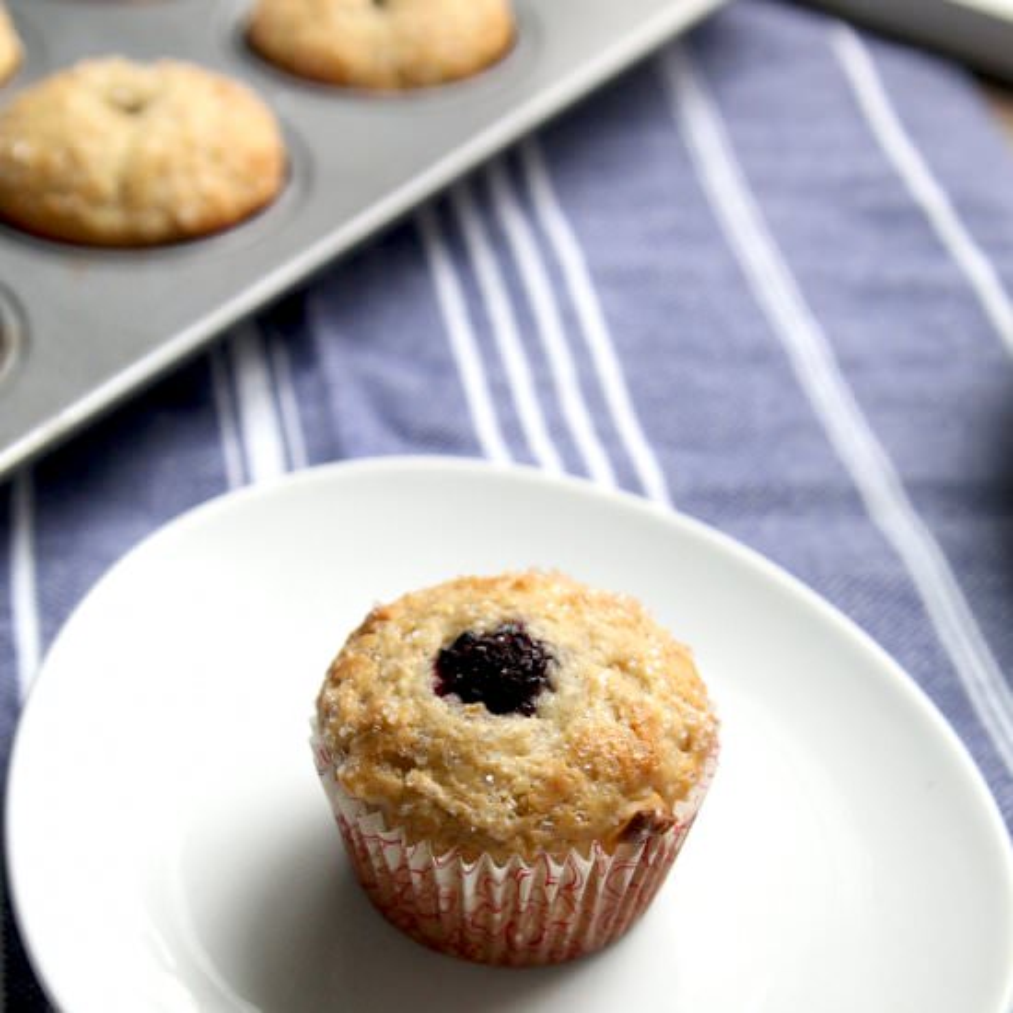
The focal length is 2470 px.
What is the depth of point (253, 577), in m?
0.505
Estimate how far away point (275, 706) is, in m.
0.486
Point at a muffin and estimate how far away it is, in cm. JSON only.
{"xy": [512, 763], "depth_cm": 42.6}
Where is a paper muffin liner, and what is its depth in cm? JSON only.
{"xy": [511, 888], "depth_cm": 42.9}
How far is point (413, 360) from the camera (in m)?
0.616
